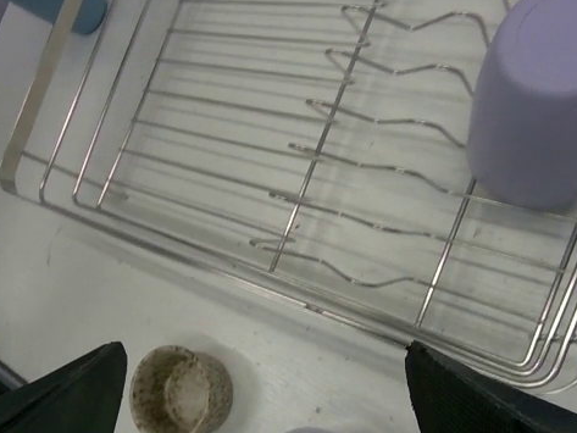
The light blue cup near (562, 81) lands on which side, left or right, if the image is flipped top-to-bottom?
Right
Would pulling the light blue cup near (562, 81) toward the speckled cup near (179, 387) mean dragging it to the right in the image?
No
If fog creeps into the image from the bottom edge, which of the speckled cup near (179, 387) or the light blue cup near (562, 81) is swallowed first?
The speckled cup
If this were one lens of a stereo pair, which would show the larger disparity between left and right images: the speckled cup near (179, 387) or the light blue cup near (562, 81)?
The light blue cup
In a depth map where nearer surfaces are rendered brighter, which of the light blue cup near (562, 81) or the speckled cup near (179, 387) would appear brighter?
The light blue cup
